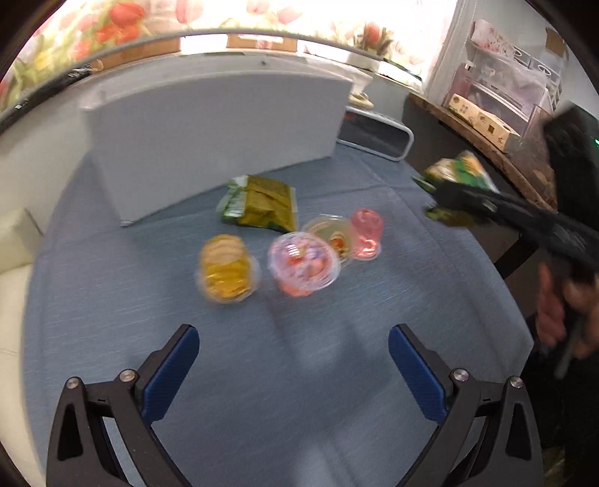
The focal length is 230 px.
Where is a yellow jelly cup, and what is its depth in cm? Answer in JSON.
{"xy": [226, 268], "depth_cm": 14.0}
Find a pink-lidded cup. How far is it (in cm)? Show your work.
Position in the image: (303, 264)
Opposite edges: (272, 276), (332, 247)
Span in the image = √((332 - 272)² + (276 - 247)²) = 67 px
Real span ≈ 4.6 cm
Distance from the camera = focal length × real span / span in the image = 230 × 4.6 / 67 = 15.8 cm
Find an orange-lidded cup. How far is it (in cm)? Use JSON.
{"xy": [330, 233], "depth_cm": 17.3}
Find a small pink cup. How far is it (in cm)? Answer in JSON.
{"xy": [367, 233], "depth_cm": 19.3}
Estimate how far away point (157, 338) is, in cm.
12.7
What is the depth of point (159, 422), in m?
0.10
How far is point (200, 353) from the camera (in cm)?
12.9
